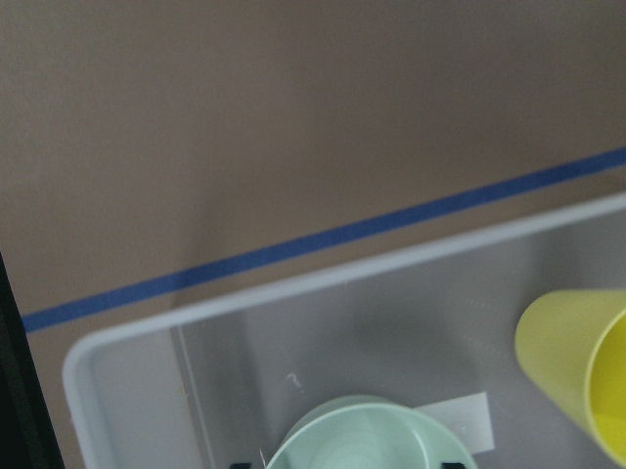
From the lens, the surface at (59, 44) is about 261 millimeters away.
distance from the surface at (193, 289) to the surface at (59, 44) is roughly 161 millimeters
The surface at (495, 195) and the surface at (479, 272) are 48 millimeters apart.
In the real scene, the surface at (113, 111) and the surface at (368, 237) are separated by 166 millimeters, point to point.
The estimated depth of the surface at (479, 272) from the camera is 278 millimeters.
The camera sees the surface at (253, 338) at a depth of 270 millimeters.
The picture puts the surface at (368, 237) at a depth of 274 millimeters.
